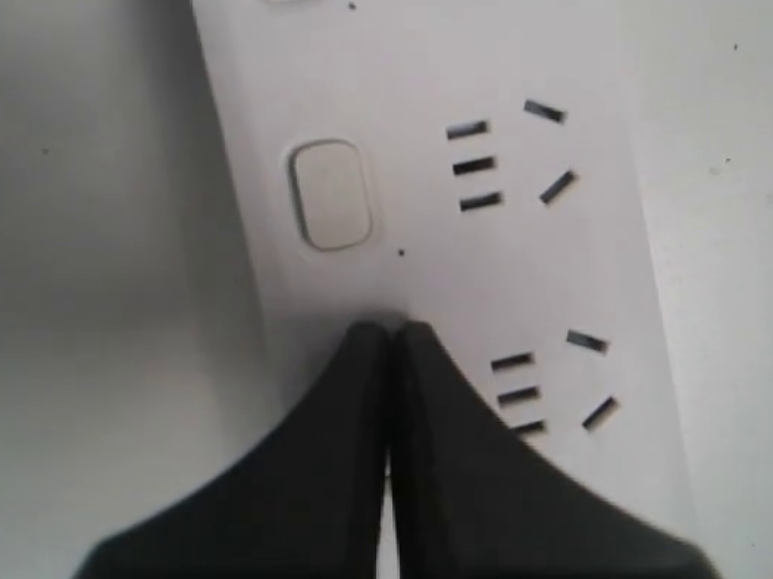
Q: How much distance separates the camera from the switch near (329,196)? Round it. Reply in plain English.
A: The distance from the camera to the switch near (329,196) is 12 centimeters.
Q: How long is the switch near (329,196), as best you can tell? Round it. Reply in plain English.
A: The physical length of the switch near (329,196) comes to roughly 2 centimeters.
